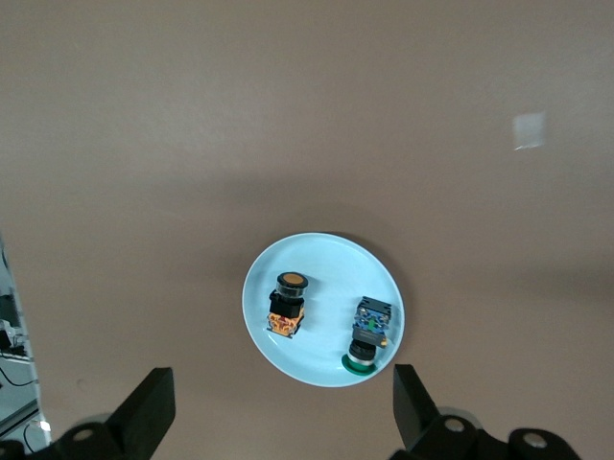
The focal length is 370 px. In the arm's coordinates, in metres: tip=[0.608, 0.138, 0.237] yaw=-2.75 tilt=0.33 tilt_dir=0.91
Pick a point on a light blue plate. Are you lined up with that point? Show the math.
Light blue plate: at (342, 270)
Going straight down, the gripper lands at: (366, 235)
Error right in the picture ≈ -0.025 m
Error up in the picture ≈ -0.040 m
Picture right, in the arm's axes = (cos(yaw), sin(yaw)) = (cos(-2.75), sin(-2.75)) = (-0.924, -0.382)
Picture up, in the arm's axes = (-sin(yaw), cos(yaw)) = (0.382, -0.924)
Move = error right × picture right + error up × picture up = -0.025 × (-0.924, -0.382) + (-0.040) × (0.382, -0.924) = (0.008, 0.047) m
Target = tip + move = (0.608, 0.138) + (0.008, 0.047) = (0.616, 0.185) m
Length of the move = √(0.008² + 0.047²) = 0.048 m
Lined up (within 0.02 m)? 0.048 ≥ 0.02, so no
